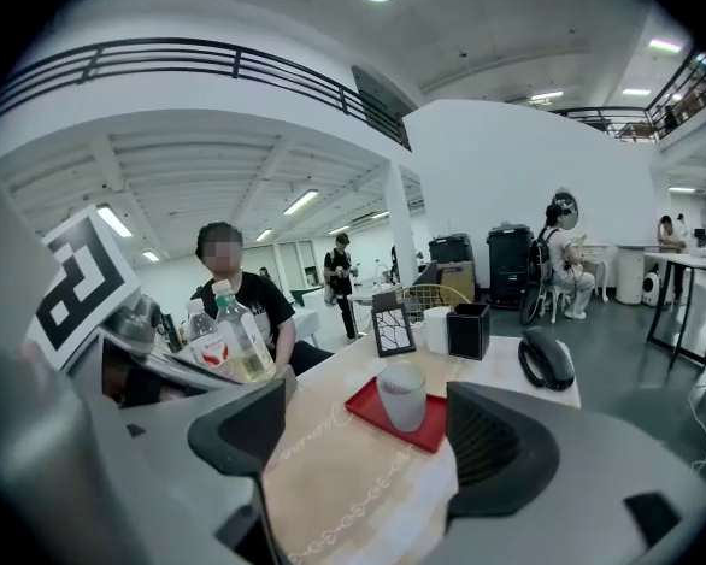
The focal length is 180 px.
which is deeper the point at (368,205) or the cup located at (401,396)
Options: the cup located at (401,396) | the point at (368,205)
the point at (368,205)
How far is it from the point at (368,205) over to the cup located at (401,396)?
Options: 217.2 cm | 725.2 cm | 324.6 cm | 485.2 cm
485.2 cm
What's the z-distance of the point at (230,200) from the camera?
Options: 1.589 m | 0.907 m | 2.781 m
2.781 m
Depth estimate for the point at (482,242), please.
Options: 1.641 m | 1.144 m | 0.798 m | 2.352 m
2.352 m
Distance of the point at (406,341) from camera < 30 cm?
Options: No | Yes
No
